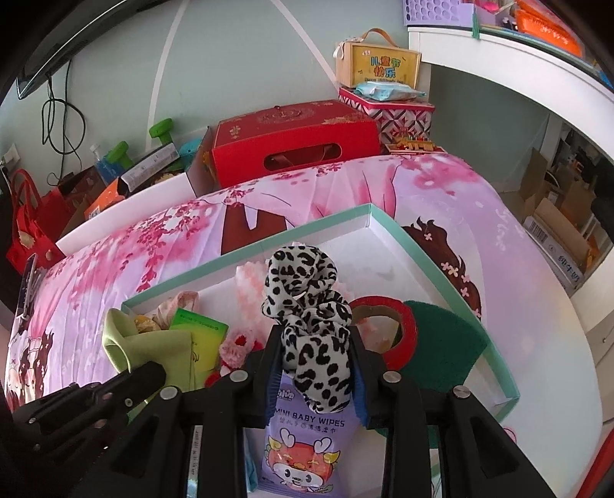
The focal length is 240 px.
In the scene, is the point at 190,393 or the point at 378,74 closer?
the point at 190,393

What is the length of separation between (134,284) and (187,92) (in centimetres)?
53.7

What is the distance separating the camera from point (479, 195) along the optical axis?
0.276 m

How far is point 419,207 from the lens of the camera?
26.7 cm

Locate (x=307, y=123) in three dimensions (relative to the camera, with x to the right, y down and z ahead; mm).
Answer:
(-7, -288, 399)

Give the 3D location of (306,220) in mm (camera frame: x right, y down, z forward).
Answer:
(-5, -58, 271)

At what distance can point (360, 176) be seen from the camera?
319 mm

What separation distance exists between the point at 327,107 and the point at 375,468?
651mm

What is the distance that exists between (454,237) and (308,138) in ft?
1.047

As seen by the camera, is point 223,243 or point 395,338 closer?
point 395,338

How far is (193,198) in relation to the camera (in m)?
0.368

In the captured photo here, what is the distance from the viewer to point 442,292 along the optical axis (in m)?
0.176

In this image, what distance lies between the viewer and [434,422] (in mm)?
63

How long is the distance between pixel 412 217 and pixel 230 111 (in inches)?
22.42

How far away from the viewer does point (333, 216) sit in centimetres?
23.2

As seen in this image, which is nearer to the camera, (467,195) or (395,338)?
(395,338)

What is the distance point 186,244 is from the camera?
0.904ft
